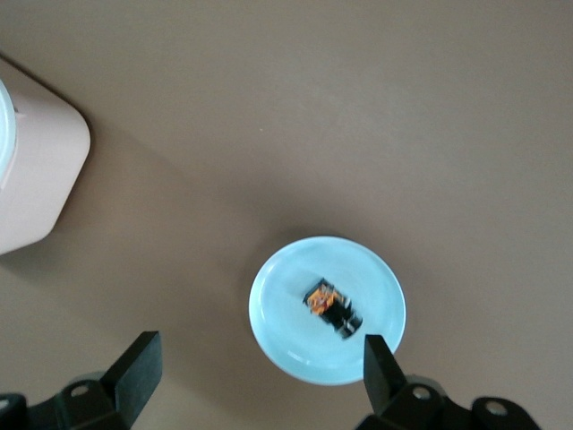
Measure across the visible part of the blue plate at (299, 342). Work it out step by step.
Physical size ≈ 18.2 cm
Edge pixels: (268, 356), (383, 262)
Apparent size = √((383 − 268)² + (356 − 262)²) = 149 px
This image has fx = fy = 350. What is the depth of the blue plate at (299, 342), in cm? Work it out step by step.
Distance = focal length × physical size / apparent size = 350 × 18.2 / 149 = 42.8 cm
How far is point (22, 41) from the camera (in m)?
0.43
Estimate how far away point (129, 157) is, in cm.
43.1
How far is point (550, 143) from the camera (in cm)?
36.5
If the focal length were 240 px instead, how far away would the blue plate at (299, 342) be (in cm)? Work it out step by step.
Distance = focal length × physical size / apparent size = 240 × 18.2 / 149 = 29.3 cm
